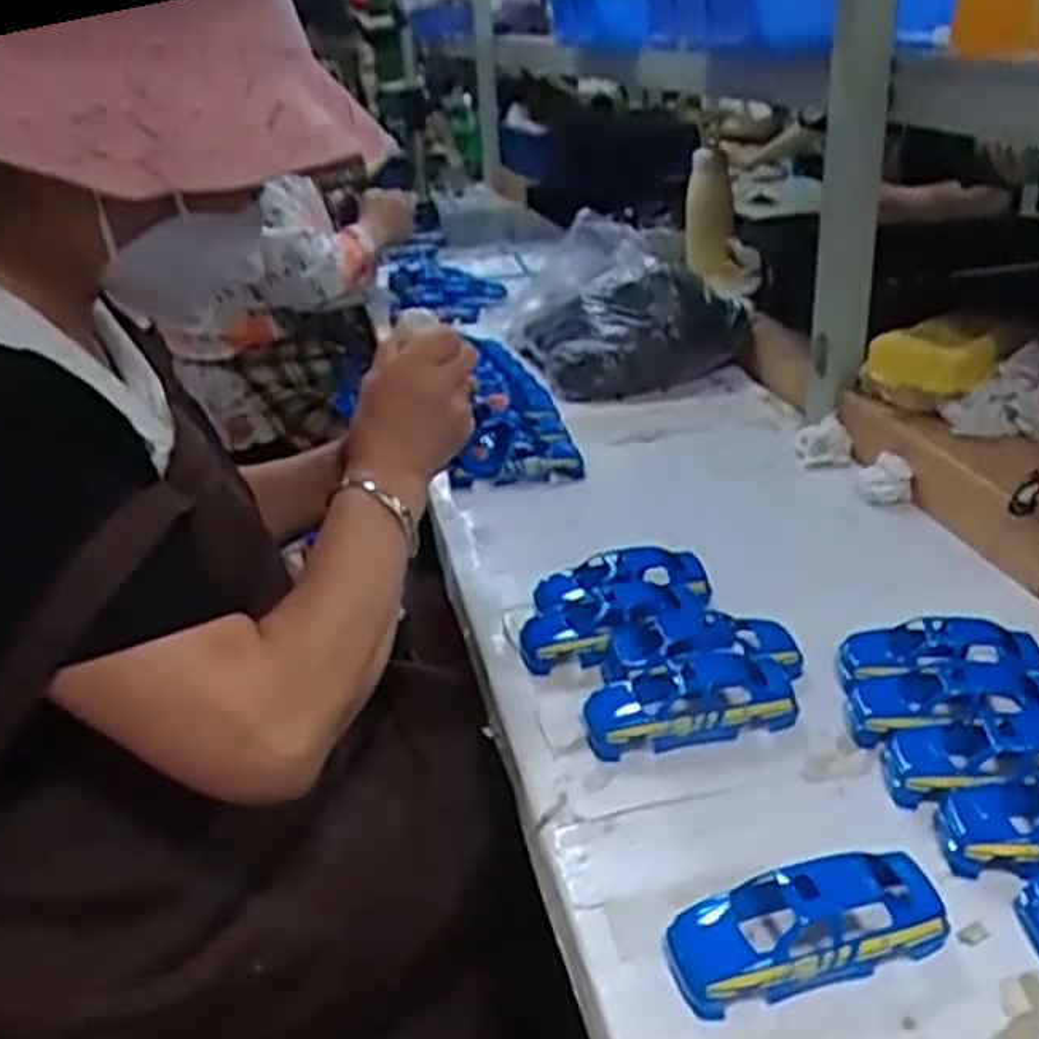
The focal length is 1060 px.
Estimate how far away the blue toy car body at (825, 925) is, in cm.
49.5
